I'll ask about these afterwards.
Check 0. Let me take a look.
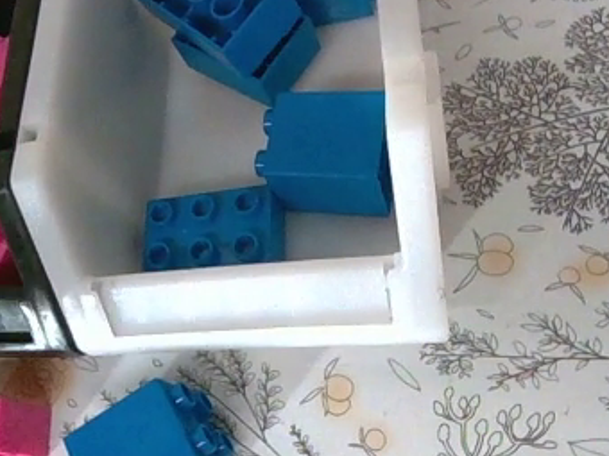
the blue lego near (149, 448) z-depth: 21 centimetres
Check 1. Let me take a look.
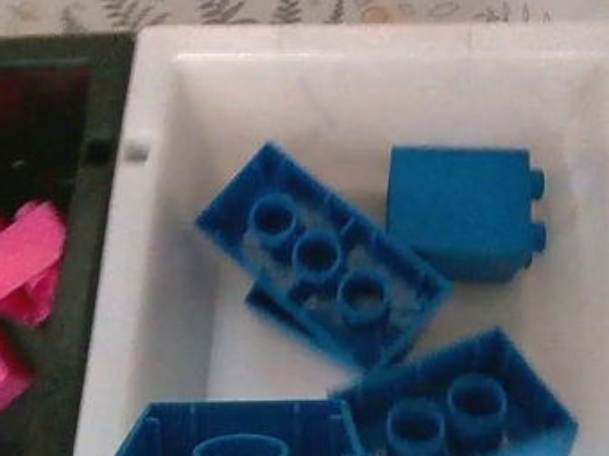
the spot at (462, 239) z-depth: 20 centimetres
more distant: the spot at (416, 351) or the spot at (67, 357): The spot at (416, 351)
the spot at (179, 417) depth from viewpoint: 11 centimetres
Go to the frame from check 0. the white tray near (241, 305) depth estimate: 21 centimetres
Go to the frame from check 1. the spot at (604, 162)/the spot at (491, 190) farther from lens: The spot at (491, 190)
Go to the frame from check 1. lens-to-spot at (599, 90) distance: 17 centimetres
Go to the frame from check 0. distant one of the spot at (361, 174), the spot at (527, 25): The spot at (527, 25)
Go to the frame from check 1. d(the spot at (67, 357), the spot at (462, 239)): 11 centimetres
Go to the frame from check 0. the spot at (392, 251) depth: 25 centimetres
